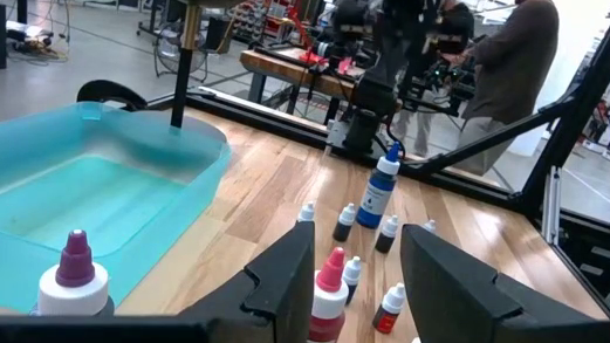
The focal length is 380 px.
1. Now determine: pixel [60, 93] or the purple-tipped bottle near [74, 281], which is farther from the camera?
Pixel [60, 93], it's more distant.
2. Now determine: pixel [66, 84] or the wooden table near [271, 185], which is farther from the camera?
Pixel [66, 84], it's more distant.
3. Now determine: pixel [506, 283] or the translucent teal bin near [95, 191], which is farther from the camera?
The translucent teal bin near [95, 191], it's more distant.
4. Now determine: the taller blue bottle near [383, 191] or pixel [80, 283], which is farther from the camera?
The taller blue bottle near [383, 191], it's more distant.
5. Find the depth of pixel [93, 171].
Approximately 0.470 m.
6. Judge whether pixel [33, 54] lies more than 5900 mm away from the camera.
No
